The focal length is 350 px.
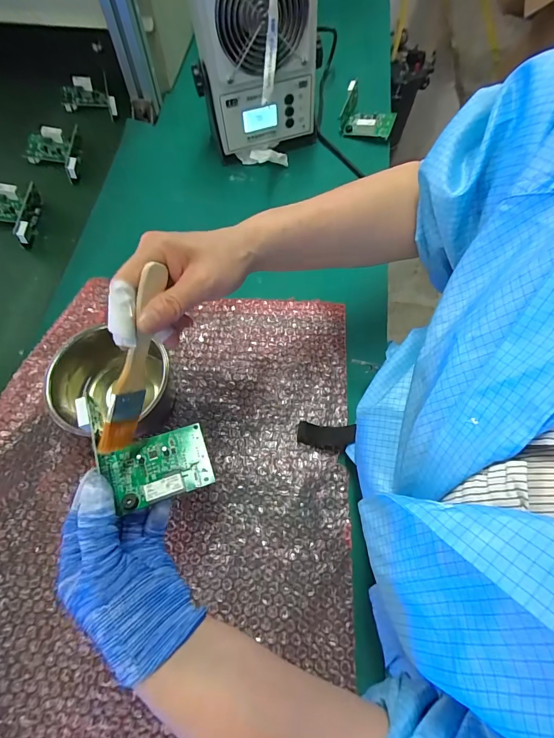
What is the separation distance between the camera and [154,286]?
24.9cm

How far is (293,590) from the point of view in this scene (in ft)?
1.10

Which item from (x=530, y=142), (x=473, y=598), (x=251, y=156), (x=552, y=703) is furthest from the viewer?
(x=251, y=156)

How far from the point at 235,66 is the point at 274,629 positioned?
2.123 feet

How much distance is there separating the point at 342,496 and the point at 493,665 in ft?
0.74

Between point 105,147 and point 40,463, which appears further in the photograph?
point 105,147

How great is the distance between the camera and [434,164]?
10.64 inches

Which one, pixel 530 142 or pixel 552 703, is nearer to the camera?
pixel 552 703

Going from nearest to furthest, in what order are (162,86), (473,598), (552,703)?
(552,703) → (473,598) → (162,86)

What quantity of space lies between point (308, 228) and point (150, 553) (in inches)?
11.63

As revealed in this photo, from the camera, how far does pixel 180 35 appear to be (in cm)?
66.7

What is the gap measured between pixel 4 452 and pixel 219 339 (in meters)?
0.26

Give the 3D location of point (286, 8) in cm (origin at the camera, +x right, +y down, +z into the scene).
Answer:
(1.2, -42.6, 41.2)

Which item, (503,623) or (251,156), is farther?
(251,156)

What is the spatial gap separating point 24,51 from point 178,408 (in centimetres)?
72.1

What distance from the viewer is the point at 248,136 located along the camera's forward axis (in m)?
0.54

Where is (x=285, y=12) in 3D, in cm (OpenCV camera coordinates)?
(1.0, -42.4, 41.5)

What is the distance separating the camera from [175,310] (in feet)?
0.81

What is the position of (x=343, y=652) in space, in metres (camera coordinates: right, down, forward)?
(0.061, 0.260, 0.320)

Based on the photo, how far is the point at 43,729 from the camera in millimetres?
299

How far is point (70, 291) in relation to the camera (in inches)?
21.87

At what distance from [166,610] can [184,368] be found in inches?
10.20

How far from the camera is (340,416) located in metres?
0.41
